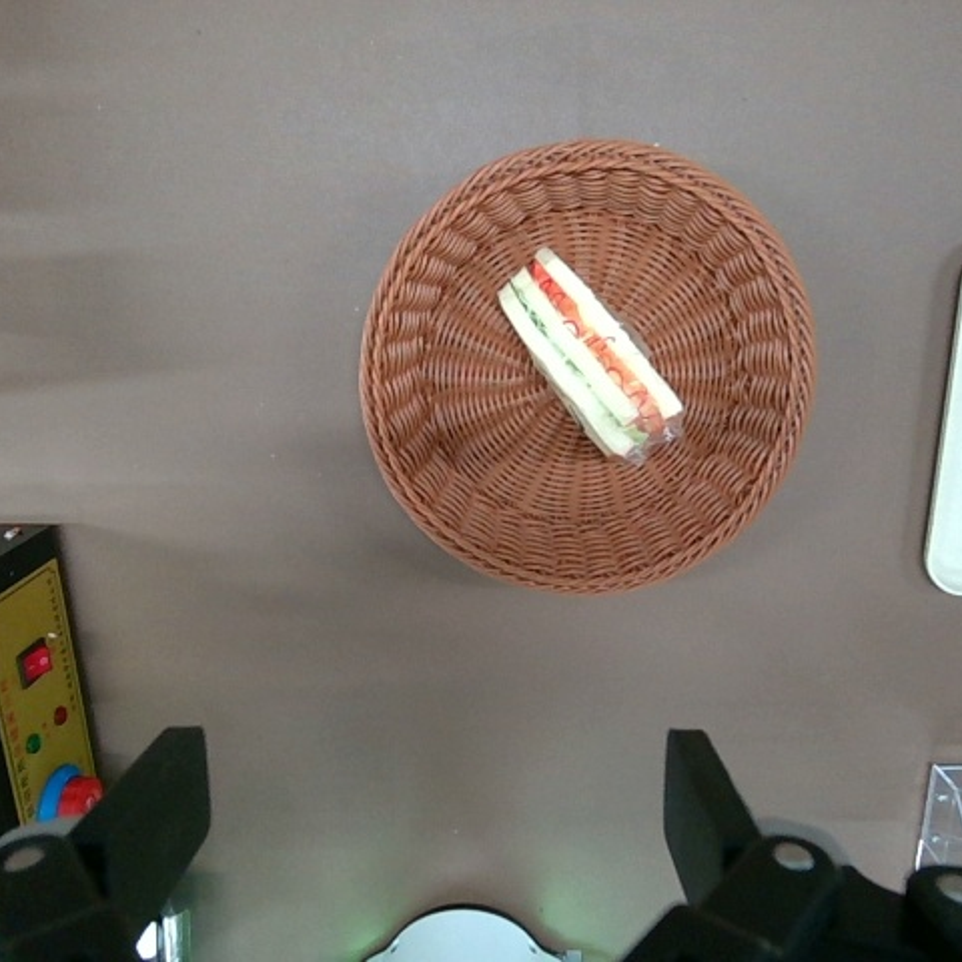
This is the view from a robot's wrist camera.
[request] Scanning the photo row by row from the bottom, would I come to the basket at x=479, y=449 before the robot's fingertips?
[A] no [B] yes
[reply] A
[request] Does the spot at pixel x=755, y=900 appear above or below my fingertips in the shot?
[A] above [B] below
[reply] B
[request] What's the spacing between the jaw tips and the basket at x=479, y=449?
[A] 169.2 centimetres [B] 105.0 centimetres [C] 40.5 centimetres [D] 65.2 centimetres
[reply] C
